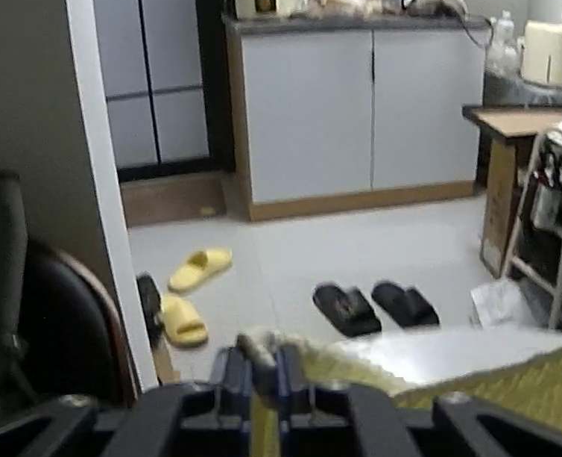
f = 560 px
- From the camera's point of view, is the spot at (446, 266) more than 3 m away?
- nope
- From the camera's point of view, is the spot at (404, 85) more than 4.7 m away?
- nope
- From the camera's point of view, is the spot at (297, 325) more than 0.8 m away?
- yep
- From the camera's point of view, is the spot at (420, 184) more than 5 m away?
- nope
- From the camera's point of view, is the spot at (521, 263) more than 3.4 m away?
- nope
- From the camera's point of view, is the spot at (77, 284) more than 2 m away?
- nope
